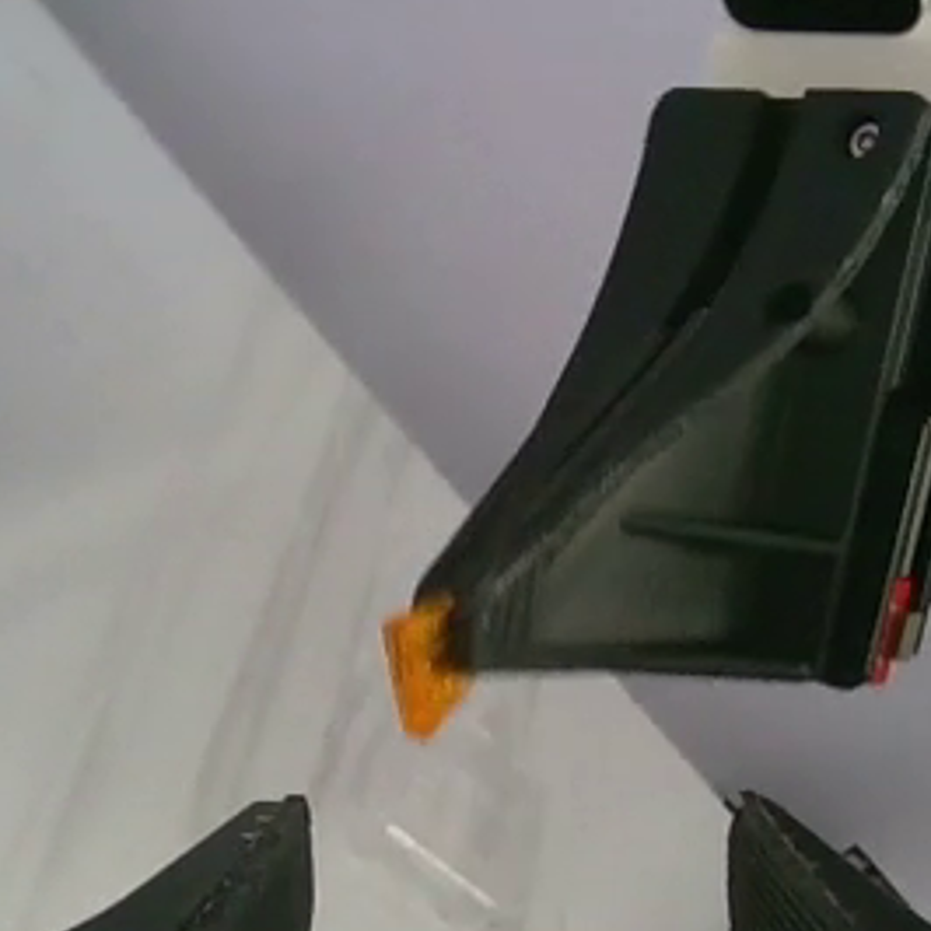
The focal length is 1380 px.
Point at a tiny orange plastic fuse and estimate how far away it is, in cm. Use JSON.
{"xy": [428, 684], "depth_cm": 19.4}
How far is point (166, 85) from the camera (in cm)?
75.9
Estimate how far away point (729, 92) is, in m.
0.24
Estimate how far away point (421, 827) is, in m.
0.55
